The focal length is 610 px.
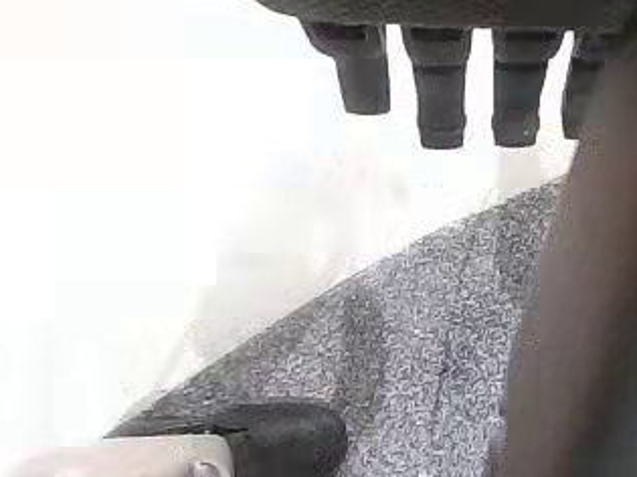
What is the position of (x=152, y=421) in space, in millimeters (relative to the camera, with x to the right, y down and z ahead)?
(-139, 161, 624)

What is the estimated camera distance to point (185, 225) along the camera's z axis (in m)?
0.66

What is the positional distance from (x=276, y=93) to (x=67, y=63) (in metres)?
0.20

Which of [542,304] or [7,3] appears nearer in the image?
[542,304]

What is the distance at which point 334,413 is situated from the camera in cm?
60.9

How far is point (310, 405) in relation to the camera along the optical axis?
23.77 inches

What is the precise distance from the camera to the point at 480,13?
7.6 centimetres

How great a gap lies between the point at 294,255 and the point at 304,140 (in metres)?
0.12

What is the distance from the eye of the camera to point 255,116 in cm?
67.8

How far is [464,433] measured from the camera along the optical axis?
1.979 feet

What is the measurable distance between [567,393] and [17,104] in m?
0.70

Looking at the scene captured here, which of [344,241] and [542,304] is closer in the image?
[542,304]

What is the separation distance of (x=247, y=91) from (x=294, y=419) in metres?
0.34

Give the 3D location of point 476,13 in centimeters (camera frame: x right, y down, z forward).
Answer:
(2.0, -3.0, 7.6)

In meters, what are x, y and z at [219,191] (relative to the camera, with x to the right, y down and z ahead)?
(-0.095, -0.049, 0.664)

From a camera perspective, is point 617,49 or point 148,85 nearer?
point 617,49

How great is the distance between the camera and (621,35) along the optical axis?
2.71 inches

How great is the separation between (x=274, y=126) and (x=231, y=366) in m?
0.24

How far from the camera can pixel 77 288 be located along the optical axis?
0.65 metres

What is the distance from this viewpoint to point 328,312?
63.3cm

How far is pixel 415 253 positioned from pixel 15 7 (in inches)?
18.69
